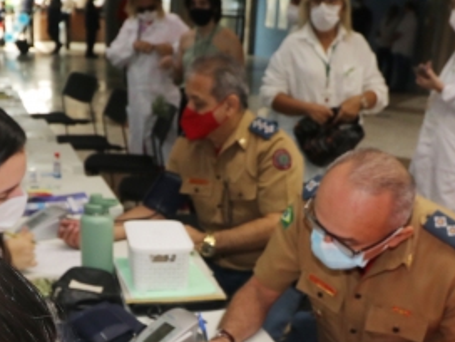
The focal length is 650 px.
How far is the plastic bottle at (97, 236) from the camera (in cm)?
204.9
